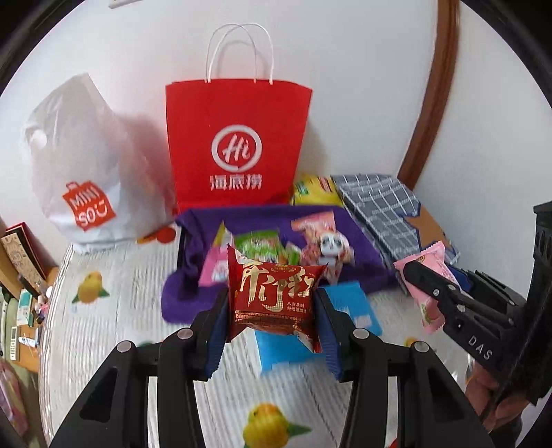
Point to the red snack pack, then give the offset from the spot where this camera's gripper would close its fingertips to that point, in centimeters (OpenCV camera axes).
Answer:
[274,298], offset (0.2, -0.5, -2.6)

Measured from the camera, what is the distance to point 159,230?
38.0 centimetres

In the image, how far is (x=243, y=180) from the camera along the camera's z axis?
0.370 m

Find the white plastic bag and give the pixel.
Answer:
[86, 165]

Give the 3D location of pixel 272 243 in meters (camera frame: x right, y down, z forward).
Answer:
(0.001, 0.005, 0.258)

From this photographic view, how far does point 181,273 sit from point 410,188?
0.734 metres

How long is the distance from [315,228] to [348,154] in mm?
345

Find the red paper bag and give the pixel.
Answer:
[238, 145]

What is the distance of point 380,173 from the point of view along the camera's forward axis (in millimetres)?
602

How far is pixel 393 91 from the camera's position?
1.306 feet

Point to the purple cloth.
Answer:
[262, 221]

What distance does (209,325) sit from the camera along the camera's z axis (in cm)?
8.2

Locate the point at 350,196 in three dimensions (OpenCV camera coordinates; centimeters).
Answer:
(17.1, -9.3, 43.4)

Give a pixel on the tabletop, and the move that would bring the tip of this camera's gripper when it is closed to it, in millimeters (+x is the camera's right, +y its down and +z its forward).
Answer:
[114,310], offset (-238, 73, 111)

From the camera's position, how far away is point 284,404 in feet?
0.634

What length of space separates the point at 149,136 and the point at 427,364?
49.3 cm

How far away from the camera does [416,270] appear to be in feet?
0.469

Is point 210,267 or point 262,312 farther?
point 210,267

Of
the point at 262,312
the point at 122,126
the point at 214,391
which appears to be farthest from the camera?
the point at 122,126

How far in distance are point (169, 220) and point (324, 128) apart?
409 millimetres

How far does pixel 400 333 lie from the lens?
0.890 feet

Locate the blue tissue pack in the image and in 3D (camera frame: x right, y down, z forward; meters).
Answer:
(355,307), at (0.103, 0.084, 0.239)

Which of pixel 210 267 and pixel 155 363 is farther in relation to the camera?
pixel 210 267
